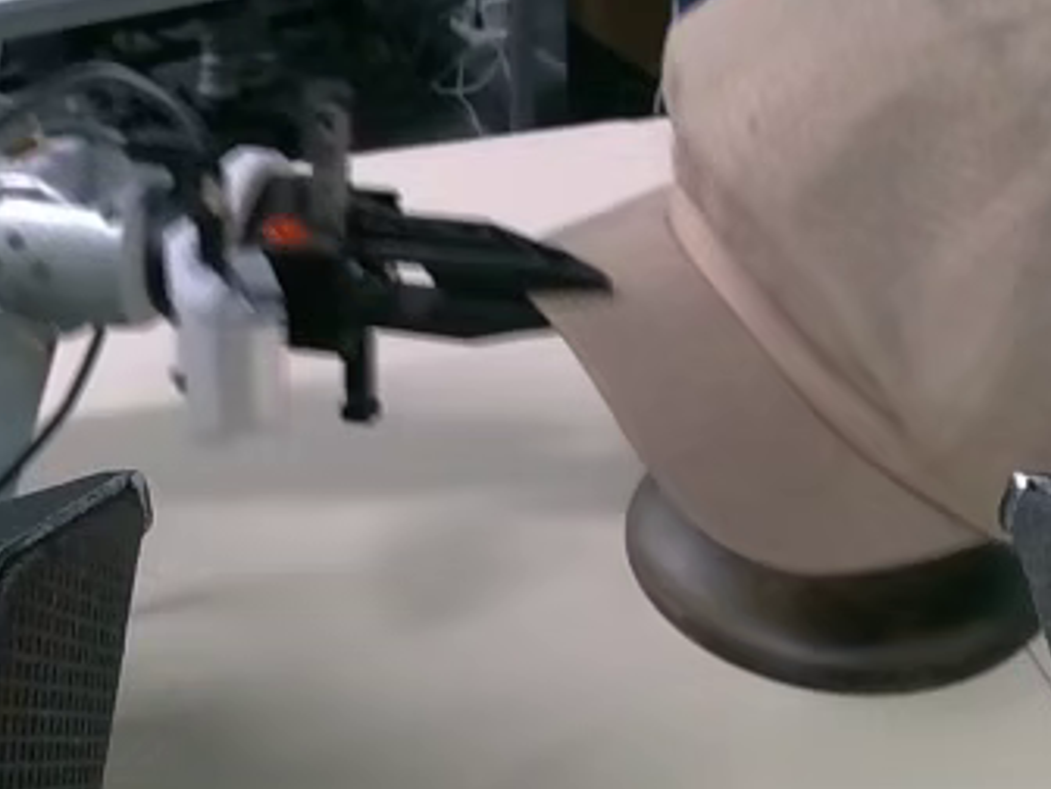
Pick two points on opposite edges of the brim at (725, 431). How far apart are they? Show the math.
Real span: about 5.0 cm
Endpoints: (665, 487), (784, 377)
Span in the image = sqrt((784 - 665)^2 + (487 - 377)^2) = 162 px
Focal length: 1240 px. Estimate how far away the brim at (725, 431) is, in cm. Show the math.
Distance = focal length * real span / span in the image = 1240 * 5.0 / 162 = 38.3 cm
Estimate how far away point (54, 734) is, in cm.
8.1
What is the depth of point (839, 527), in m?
0.372
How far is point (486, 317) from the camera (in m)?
0.424
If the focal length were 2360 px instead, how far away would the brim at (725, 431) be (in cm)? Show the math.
Distance = focal length * real span / span in the image = 2360 * 5.0 / 162 = 72.8 cm
